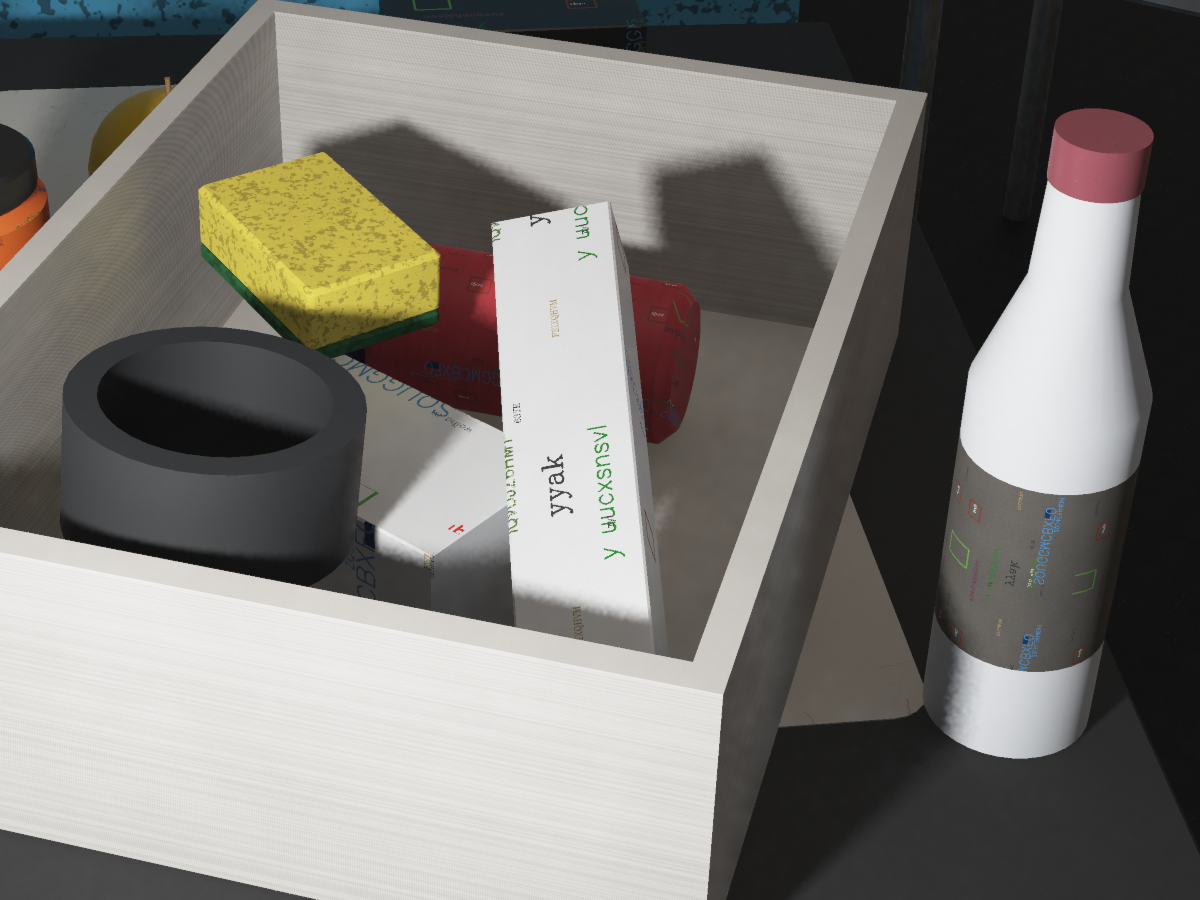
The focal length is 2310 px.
Is the camera closer to the sponge at x=319, y=255 than to the bottle at x=1047, y=463? True or false?
False.
Is the camera closer to the box at x=575, y=433 than to the surface at x=679, y=288? True or false?
True.
Is the camera closer to the surface at x=287, y=254 than to the surface at x=188, y=63? True or false?
True.
Is the camera closer to the surface at x=668, y=877 than to the surface at x=909, y=688? True or false?
True.
Is the camera closer to the surface at x=522, y=295 than to the surface at x=28, y=30? True or false?
True.
What is the distance between the sponge at x=319, y=255 and the bottle at x=1047, y=463, measured point to point, in cm? Number only.
28.8
